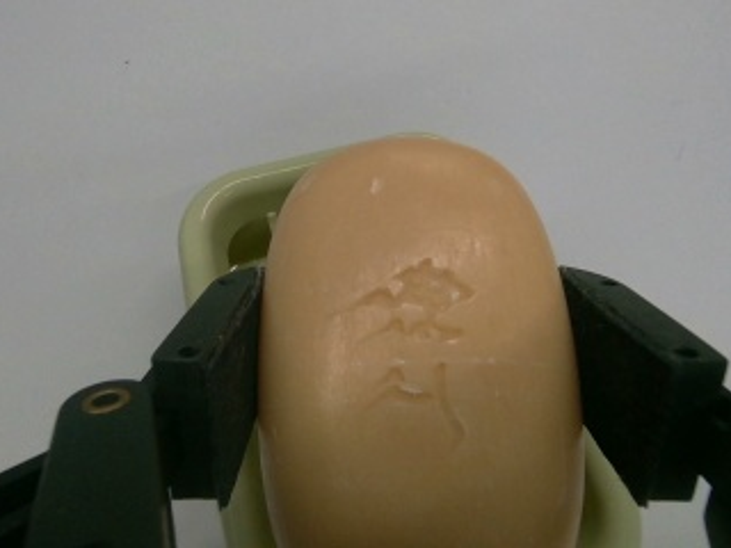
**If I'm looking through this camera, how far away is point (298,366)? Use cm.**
About 7.7 cm.

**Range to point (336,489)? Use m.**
0.072 m, roughly.

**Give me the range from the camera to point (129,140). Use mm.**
Roughly 179 mm from the viewpoint.

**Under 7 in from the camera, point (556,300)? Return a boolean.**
True

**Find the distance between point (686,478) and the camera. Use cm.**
Somewhere near 7.0 cm.

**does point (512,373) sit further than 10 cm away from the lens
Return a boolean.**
False

